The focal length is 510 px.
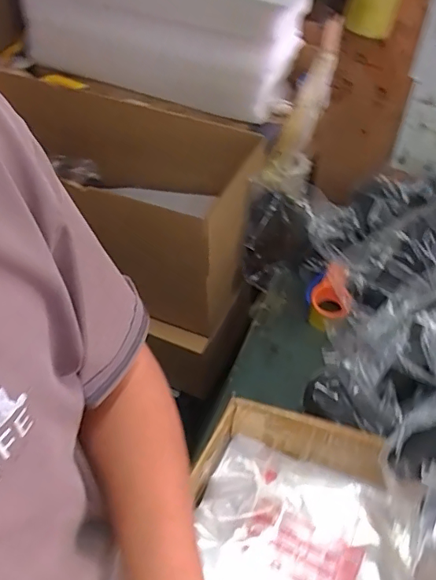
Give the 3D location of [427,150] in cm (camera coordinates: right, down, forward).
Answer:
(43.0, -28.6, 101.7)

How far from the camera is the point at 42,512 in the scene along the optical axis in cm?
30.2

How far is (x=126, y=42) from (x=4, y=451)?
1.380 metres

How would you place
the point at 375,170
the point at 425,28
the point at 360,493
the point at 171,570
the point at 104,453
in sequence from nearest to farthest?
the point at 171,570
the point at 104,453
the point at 360,493
the point at 425,28
the point at 375,170

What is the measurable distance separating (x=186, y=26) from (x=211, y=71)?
0.413ft

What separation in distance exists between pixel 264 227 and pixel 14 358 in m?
0.905

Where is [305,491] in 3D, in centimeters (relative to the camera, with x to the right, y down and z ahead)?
(12.7, 29.1, 74.2)

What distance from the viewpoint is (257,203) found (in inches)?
43.73

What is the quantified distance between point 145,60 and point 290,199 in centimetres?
67.9

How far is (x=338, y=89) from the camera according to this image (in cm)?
103.3

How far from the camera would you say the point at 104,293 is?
368 mm

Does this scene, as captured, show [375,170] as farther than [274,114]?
No

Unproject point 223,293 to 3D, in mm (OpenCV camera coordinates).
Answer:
(13, 8, 1262)

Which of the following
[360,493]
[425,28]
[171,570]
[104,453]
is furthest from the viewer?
[425,28]

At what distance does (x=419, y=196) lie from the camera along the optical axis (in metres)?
1.003

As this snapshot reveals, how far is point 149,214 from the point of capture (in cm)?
95.0

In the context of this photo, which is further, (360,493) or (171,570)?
(360,493)

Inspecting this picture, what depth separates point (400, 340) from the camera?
31.25 inches

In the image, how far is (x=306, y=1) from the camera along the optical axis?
1298 mm

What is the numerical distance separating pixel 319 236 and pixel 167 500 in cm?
73.3

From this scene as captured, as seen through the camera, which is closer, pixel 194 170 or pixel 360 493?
pixel 360 493

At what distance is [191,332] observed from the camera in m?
1.141

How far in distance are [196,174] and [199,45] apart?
37.4 cm
